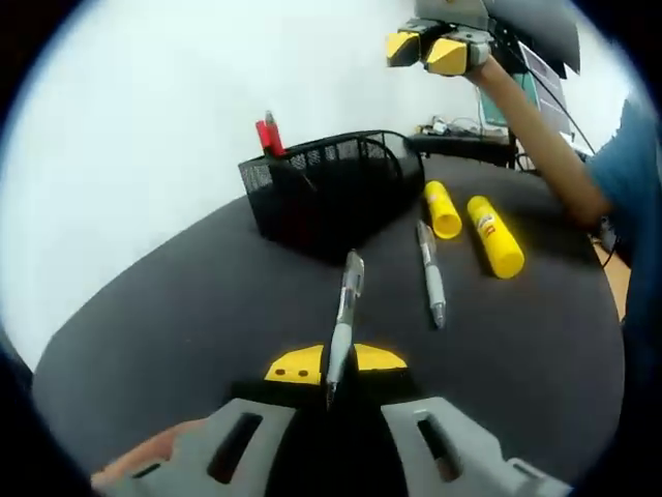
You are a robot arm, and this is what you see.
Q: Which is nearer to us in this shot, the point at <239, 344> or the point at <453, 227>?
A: The point at <239, 344>
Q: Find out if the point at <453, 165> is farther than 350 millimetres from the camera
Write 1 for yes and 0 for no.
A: 1
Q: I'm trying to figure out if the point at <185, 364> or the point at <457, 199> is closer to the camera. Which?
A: The point at <185, 364>
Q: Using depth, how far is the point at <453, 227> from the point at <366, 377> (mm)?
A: 177 millimetres
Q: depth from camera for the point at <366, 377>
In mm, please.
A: 72 millimetres
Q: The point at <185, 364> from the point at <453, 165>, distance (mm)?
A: 585 millimetres
